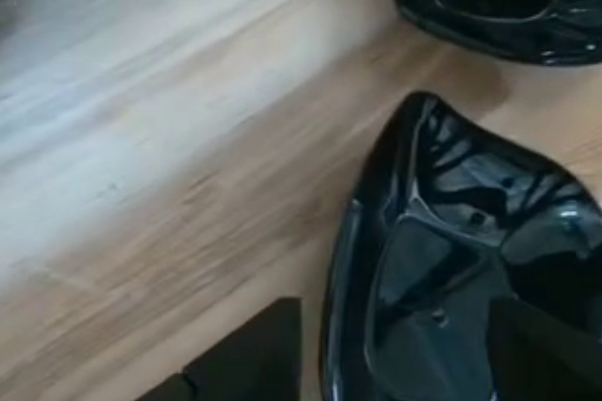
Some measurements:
lateral gap to the plate near (x=468, y=286): 20 millimeters right
axial distance tip to the plate near (x=468, y=286): 35 millimeters
